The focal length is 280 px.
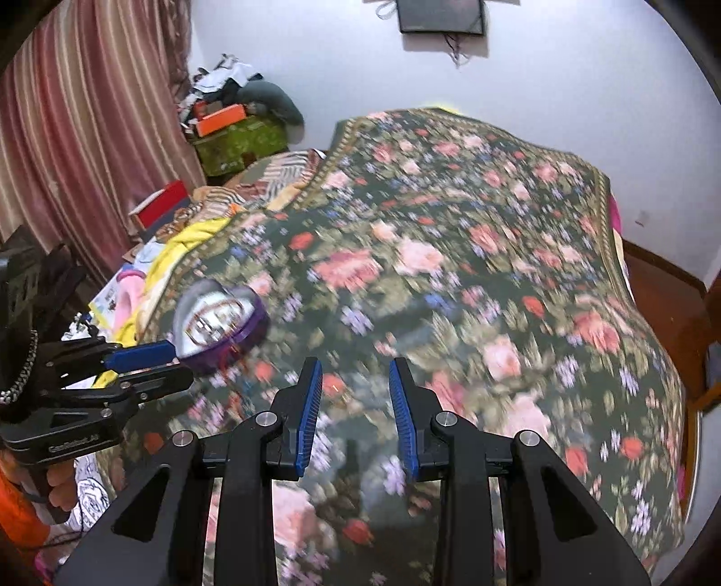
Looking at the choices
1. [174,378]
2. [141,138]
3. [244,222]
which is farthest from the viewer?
[141,138]

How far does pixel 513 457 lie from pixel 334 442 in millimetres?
155

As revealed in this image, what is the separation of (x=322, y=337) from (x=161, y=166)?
1.820 meters

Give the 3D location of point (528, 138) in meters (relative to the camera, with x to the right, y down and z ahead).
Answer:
(0.877, -0.792, 1.005)

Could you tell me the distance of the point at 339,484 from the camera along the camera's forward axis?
168 millimetres

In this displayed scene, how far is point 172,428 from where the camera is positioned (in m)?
0.191

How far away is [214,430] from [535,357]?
0.912 feet

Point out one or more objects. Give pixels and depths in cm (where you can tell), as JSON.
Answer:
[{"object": "striped curtain", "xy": [81, 126]}, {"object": "box", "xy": [216, 320], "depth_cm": 25.0}]

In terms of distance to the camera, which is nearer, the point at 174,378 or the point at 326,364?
the point at 174,378

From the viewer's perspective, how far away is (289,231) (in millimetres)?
347

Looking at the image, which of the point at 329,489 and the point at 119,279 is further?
the point at 119,279

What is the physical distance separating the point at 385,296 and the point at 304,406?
0.170 m

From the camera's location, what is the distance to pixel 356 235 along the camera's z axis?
0.307 meters

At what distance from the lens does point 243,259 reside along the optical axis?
33.8cm

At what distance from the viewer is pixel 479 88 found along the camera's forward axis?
0.942m

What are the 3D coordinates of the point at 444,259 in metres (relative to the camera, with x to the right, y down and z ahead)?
(0.097, -0.040, 0.277)

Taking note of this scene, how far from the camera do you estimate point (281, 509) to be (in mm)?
154

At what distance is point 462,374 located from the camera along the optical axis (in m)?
0.204
